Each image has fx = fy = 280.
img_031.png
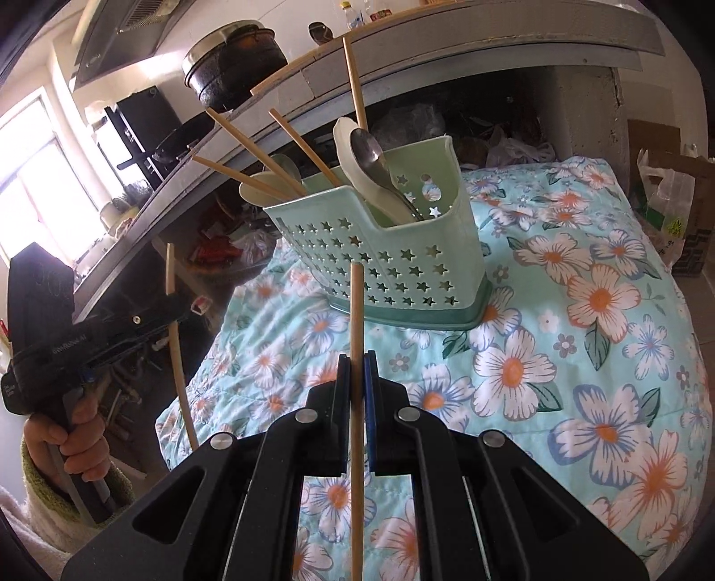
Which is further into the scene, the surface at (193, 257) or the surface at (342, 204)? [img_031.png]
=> The surface at (193, 257).
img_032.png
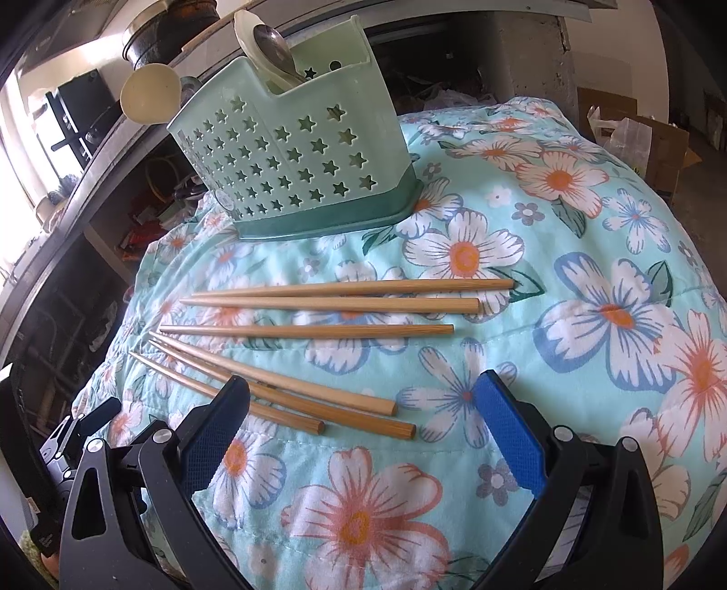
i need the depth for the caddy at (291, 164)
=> Approx. 16.3 cm.
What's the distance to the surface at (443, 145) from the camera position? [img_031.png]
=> Approx. 16.4 cm.
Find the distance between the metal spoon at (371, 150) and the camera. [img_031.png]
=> Approx. 18.4 cm.
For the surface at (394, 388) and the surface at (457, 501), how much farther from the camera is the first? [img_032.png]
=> Approx. 4.0 cm.
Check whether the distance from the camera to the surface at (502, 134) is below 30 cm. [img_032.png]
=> Yes.
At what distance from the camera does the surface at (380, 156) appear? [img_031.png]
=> Approx. 19.2 cm.
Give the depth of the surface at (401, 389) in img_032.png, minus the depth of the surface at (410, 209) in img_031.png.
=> -8.6 cm.
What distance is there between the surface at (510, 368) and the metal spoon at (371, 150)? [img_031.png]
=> Approx. 18.8 cm.
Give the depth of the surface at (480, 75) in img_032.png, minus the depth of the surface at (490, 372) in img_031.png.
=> 24.3 cm.
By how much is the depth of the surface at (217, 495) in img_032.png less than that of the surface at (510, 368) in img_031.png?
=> 6.8 cm.
